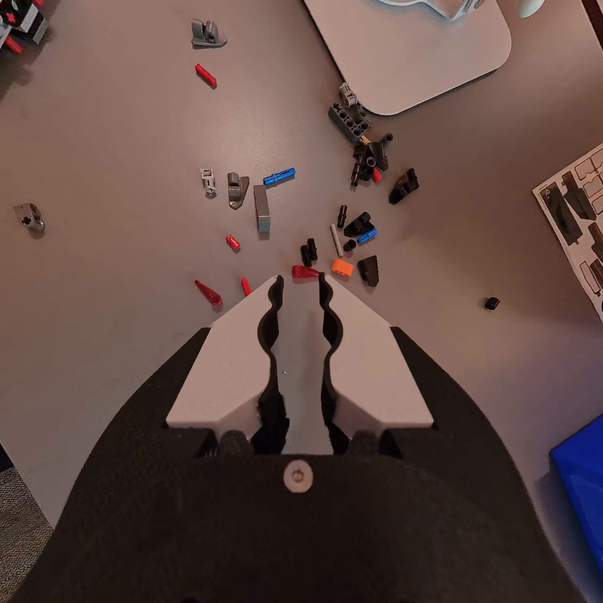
<question>Tell me if the orange brick near (x=342, y=268) is nearer to the camera than 400 mm. Write 1 for yes and 0 for no.</question>
<answer>1</answer>
<question>At what distance from the camera does the surface at (x=263, y=447) appear?</question>
<answer>174 mm</answer>
<question>Which is further off, the surface at (x=35, y=382) or the surface at (x=323, y=135)?</question>
<answer>the surface at (x=323, y=135)</answer>
<question>In this picture, how far from the camera is the surface at (x=241, y=201)?</question>
<answer>178 mm</answer>
<question>I want to know how far the surface at (x=127, y=19) is from the camera.</question>
<answer>169 mm</answer>
